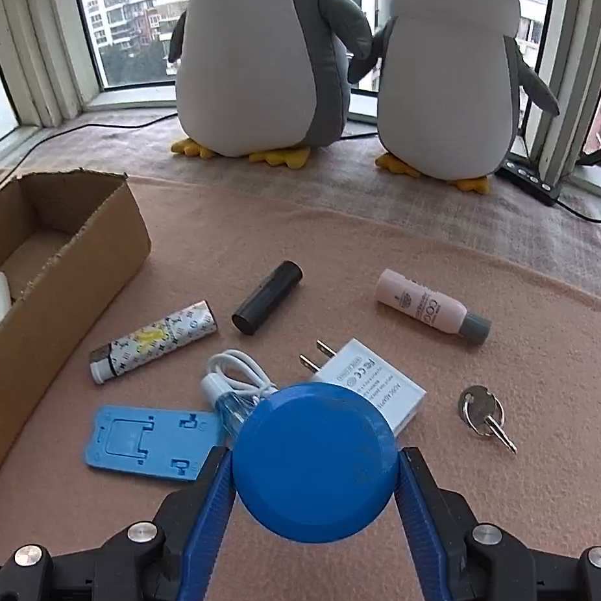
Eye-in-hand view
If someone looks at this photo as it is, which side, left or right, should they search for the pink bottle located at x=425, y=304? right
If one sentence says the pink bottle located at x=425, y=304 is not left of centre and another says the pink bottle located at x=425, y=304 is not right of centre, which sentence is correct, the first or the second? the first
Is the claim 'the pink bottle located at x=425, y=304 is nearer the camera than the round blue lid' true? no
